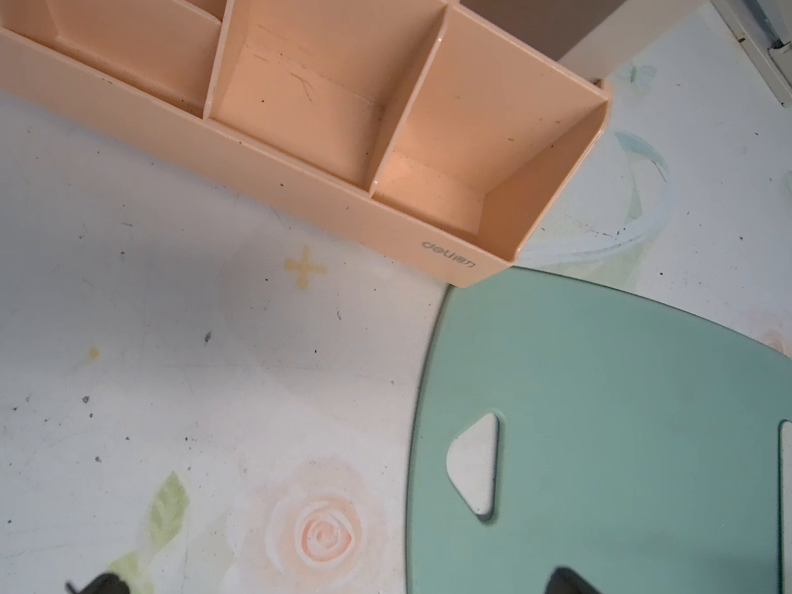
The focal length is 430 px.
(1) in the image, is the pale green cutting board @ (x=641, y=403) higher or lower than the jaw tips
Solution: Higher.
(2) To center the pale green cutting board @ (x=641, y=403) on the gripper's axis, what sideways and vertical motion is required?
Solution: Right by 207 mm, then down by 92 mm.
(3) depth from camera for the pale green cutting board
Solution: 295 mm.
